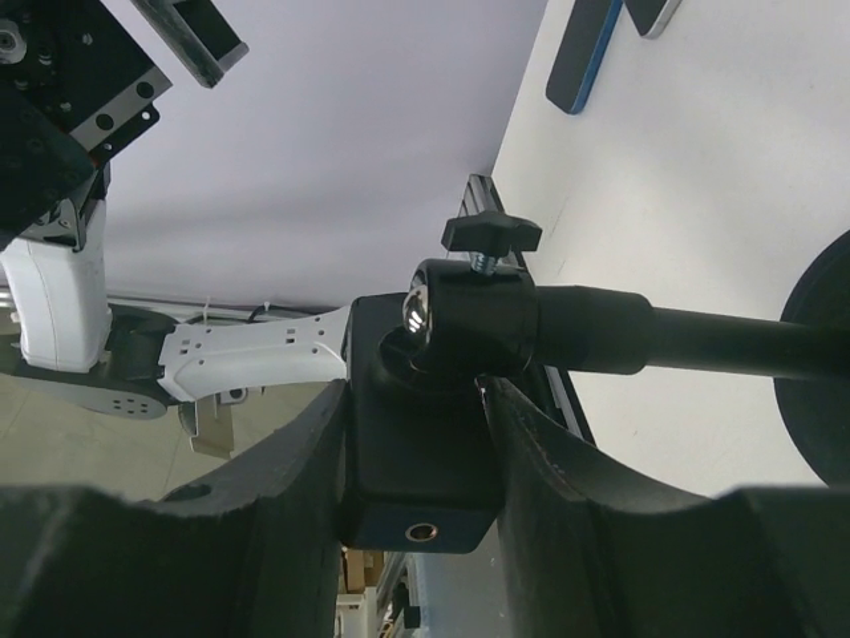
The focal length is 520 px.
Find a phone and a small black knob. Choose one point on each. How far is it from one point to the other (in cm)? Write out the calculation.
Phone: at (591, 23), depth ≈ 40.6 cm
Small black knob: at (488, 233), depth ≈ 11.2 cm
Gap in the image plane ≈ 24.9 cm
Depth gap = 40.6 - 11.2 = 29.4 cm
Straight-line distance = sqrt(gap in the image plane^2 + depth gap^2) = sqrt(24.9^2 + 29.4^2) = 38.5 cm
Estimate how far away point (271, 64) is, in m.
0.611
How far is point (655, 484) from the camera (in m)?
0.074
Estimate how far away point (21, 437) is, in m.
1.479
